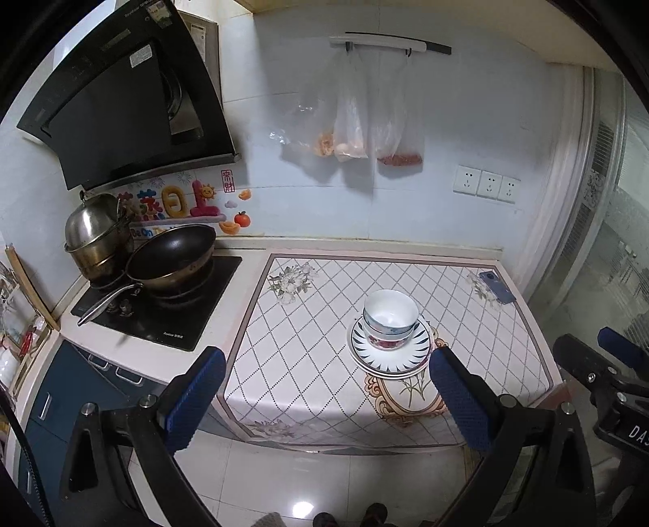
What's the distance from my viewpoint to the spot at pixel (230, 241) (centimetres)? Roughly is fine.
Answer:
88 cm.
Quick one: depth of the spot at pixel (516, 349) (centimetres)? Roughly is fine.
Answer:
52 cm.
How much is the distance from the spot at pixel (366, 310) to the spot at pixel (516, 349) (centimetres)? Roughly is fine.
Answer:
46 cm.
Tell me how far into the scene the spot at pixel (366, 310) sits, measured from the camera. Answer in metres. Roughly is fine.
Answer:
0.51 m.
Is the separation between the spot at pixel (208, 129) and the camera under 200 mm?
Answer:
No.
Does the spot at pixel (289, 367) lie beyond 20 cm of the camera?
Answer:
Yes.
